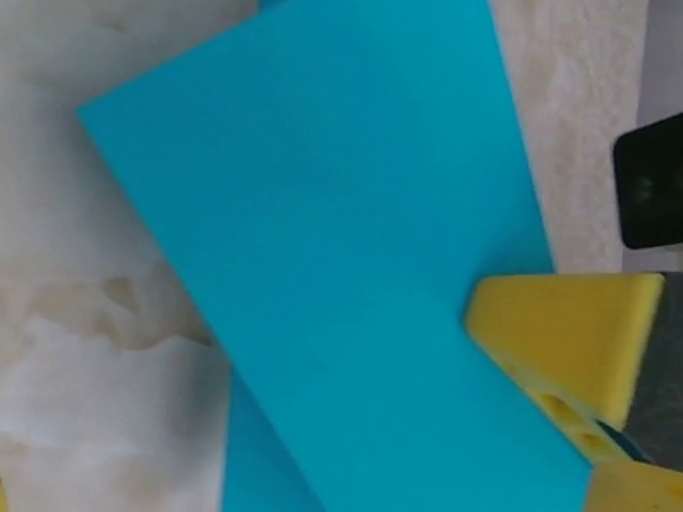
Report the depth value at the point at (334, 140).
It's 14.6 cm away.

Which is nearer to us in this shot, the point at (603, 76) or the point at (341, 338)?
That would be the point at (341, 338).

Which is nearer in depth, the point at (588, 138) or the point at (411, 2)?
The point at (411, 2) is closest.

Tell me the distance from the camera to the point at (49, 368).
Maybe 15.8 cm.

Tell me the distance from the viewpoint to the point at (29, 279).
Roughly 15.2 cm.

